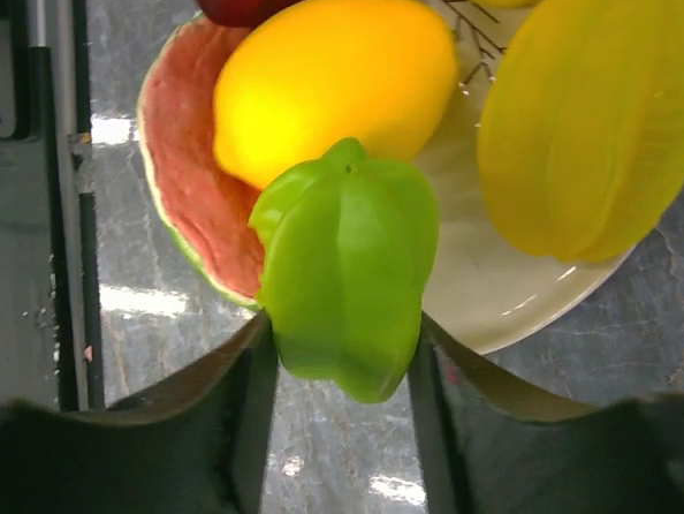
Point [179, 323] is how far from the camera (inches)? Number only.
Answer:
9.7
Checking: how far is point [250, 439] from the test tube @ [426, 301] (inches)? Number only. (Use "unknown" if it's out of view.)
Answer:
unknown
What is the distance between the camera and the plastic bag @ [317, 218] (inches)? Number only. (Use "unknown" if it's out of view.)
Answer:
unknown
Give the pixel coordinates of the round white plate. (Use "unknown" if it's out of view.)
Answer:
[500, 292]
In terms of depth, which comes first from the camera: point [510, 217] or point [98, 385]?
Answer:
point [510, 217]
